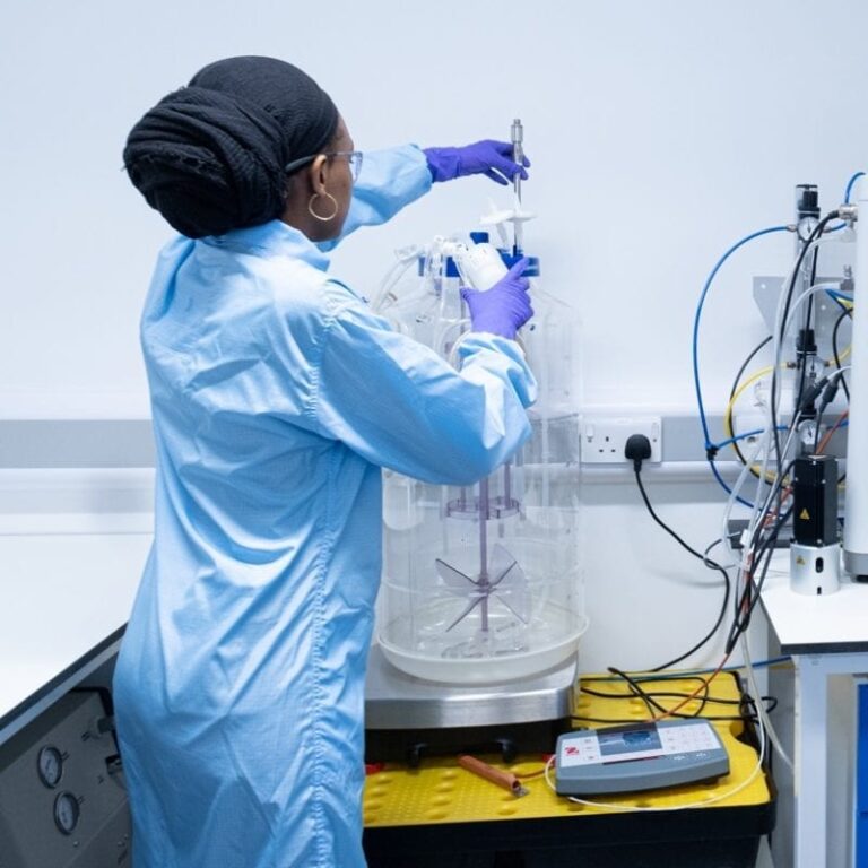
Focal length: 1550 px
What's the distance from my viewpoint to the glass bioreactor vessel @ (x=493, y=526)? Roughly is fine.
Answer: 277cm
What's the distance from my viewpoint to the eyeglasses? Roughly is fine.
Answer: 214cm
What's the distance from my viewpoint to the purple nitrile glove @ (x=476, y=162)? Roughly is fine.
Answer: 259cm
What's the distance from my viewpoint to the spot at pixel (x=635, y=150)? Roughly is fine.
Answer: 280cm
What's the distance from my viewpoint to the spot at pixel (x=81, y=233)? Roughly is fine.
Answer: 289cm
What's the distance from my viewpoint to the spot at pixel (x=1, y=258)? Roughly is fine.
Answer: 291cm
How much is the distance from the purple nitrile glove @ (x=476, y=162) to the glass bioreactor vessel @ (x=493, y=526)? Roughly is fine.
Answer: 64cm
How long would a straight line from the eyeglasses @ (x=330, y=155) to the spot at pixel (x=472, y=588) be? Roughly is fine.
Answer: 84cm
